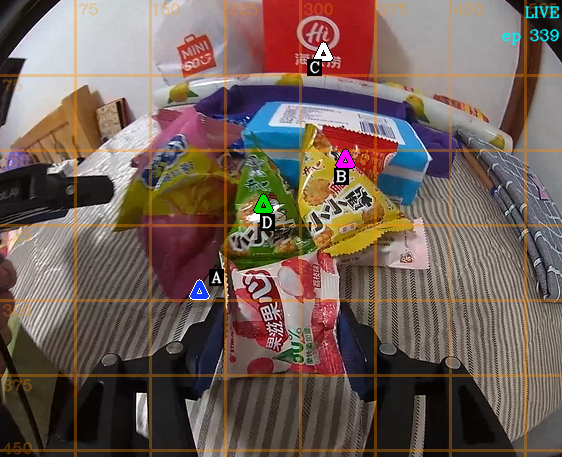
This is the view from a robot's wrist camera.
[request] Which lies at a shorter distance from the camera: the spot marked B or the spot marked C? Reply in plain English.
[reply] The spot marked B is nearer.
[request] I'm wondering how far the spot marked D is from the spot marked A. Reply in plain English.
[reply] I get 0.068 m.
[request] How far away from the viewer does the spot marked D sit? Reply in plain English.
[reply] Looks like 0.130 m.
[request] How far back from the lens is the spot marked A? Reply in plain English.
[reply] I'd estimate 0.138 m.
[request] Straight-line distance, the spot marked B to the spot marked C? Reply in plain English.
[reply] Roughly 0.399 m.
